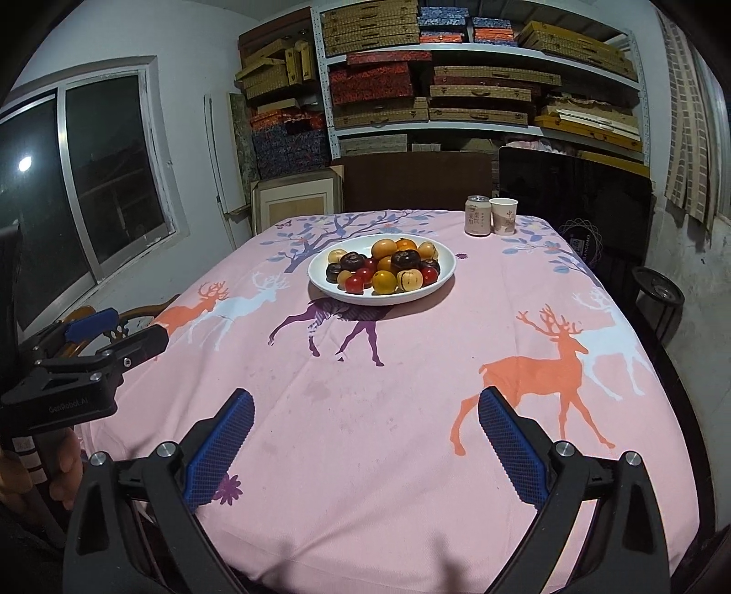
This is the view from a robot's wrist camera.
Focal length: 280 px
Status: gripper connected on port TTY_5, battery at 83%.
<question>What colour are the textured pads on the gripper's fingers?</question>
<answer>The textured pads are blue.</answer>
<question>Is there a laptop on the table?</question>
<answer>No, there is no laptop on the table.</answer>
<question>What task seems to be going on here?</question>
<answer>Someone seems to be using hand-held grippers to handle the small fruits on the table.</answer>
<question>how far the pink deer-print tablecloth at x=389, y=411 from point x=290, y=485
In inches, please.</question>
<answer>about 4.8 in</answer>
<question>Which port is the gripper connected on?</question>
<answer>Port TTY_5.</answer>
